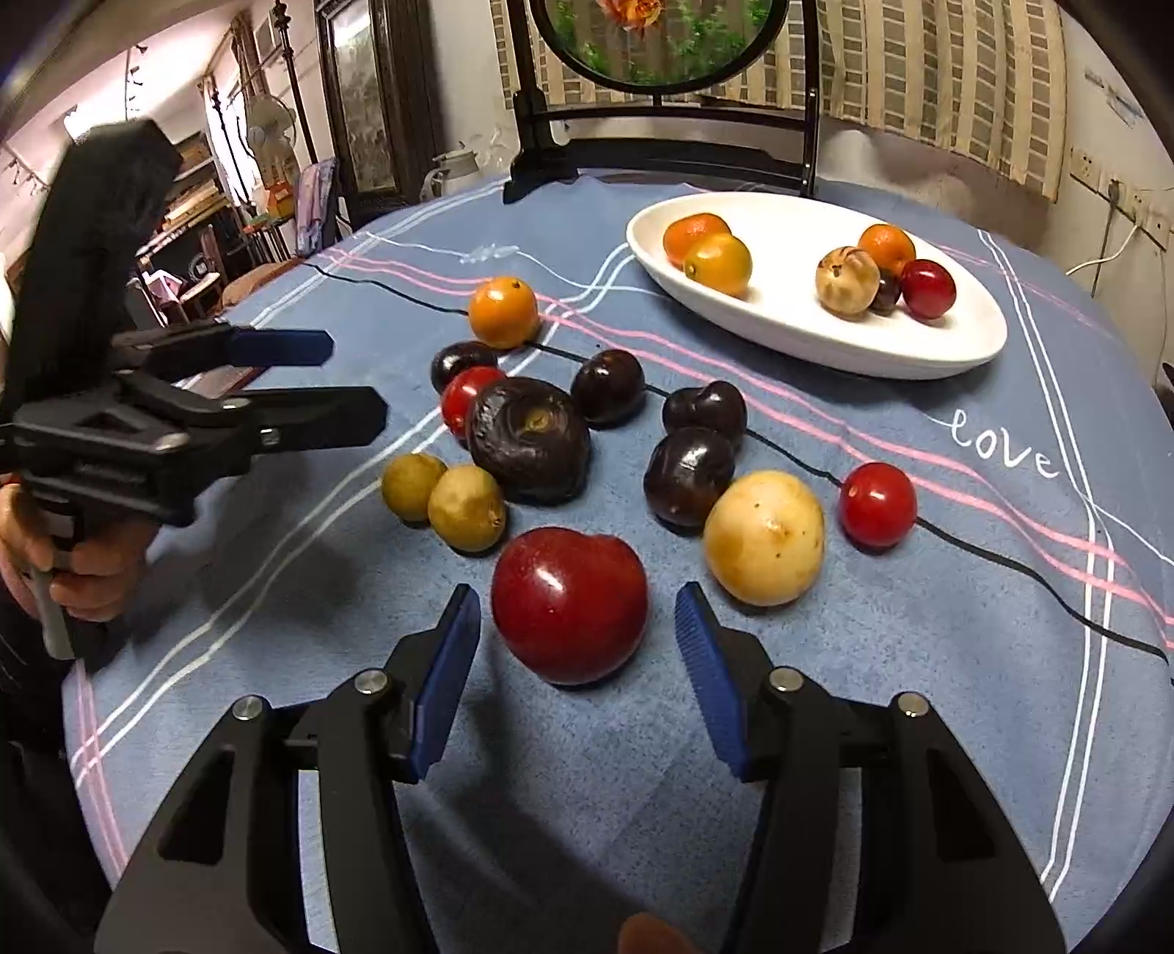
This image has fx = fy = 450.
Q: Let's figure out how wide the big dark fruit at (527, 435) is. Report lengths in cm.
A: 4.5 cm
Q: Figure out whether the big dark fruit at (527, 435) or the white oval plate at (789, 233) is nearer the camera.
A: the big dark fruit
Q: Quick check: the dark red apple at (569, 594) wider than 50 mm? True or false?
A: false
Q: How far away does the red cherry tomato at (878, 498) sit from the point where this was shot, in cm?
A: 12.0 cm
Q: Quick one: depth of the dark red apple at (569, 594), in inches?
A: 4.0 in
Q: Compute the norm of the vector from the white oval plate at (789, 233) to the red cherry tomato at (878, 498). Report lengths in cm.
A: 27.6 cm
